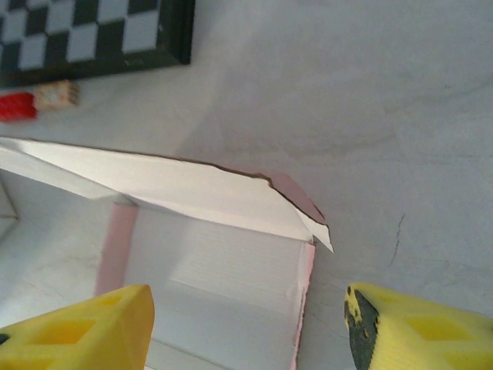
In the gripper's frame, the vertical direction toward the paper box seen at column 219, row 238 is down.
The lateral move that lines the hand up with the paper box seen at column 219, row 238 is 2.5 centimeters left.
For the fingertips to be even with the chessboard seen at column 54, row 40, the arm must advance 32.4 centimeters.
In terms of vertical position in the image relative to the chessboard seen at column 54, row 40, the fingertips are further down.
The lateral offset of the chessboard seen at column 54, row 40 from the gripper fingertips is 22.6 centimeters left.
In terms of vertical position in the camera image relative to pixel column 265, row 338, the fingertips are further up.
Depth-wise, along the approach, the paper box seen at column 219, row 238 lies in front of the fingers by 17.5 centimeters.
